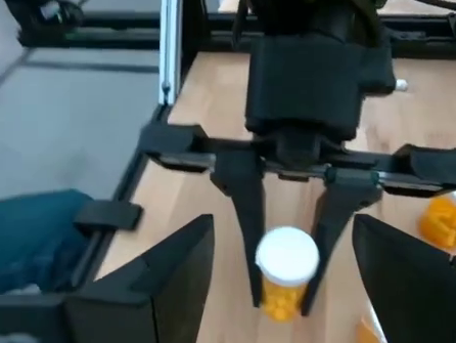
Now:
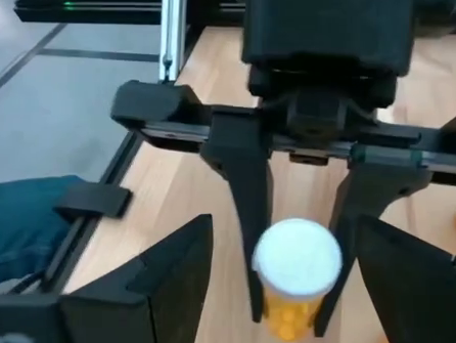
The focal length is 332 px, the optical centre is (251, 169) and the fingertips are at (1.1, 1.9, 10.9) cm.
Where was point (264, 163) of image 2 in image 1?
[259, 182]
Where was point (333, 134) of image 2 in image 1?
[312, 161]
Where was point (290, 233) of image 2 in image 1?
[281, 238]
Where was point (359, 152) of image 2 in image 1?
[331, 174]
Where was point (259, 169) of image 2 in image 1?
[255, 188]
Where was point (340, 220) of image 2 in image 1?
[318, 227]
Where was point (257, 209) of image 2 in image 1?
[255, 219]
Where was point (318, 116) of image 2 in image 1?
[300, 151]
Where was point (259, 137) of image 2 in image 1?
[255, 164]
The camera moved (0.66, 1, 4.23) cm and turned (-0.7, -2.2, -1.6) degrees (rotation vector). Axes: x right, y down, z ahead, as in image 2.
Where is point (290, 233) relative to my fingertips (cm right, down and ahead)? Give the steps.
In image 1: (281, 238)
Lens distortion: small
Without the rotation = (281, 238) rotated by (0.7, 2.2, 1.6) degrees = (292, 235)
Parallax in x = 292 - 290 = 2 px, too small to triangulate
Depth by eye: about 10.5 cm
Right of the camera = (x - centre x) * depth / focal length = (290 - 251) * 10.5 / 332 = 1.2 cm
Down from the camera = (y - centre y) * depth / focal length = (233 - 169) * 10.5 / 332 = 2.0 cm
Offset = (right, down, depth) - fingertips = (1.2, 2.0, 10.5) - (1.1, 1.9, 10.9) = (0.1, 0.1, -0.4) cm
Would the fingertips close on that exact spot? yes
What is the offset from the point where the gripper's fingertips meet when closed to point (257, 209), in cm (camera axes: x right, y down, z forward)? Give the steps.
In image 1: (255, 219)
Lens distortion: small
Without the rotation = (255, 219) rotated by (0.7, 2.2, 1.6) degrees = (266, 215)
Parallax in x = 266 - 257 = 9 px, too small to triangulate
Depth by eye: about 14.4 cm
Right of the camera = (x - centre x) * depth / focal length = (257 - 251) * 14.4 / 332 = 0.3 cm
Down from the camera = (y - centre y) * depth / focal length = (209 - 169) * 14.4 / 332 = 1.7 cm
Offset = (right, down, depth) - fingertips = (0.3, 1.7, 14.4) - (1.1, 1.9, 10.9) = (-0.8, -0.2, 3.5) cm
Would the fingertips close on that exact spot? no
